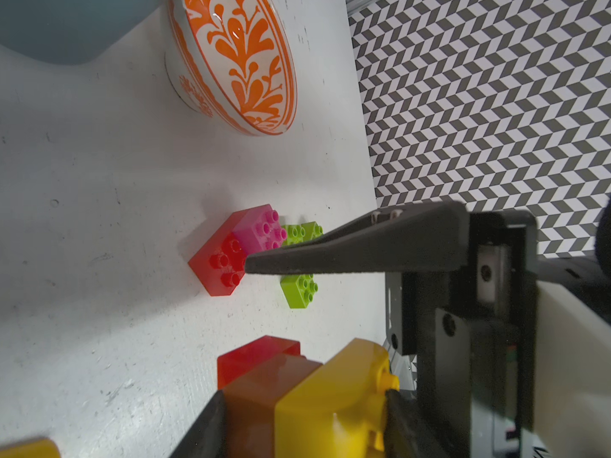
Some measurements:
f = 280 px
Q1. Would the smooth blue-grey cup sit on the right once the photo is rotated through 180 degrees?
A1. yes

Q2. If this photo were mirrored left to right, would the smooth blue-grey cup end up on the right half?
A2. yes

